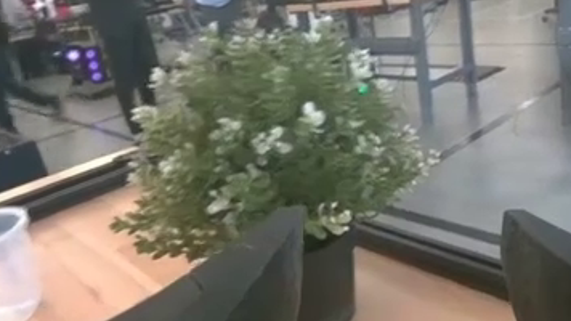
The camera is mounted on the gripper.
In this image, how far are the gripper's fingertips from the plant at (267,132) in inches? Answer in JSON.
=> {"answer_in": 7.9}
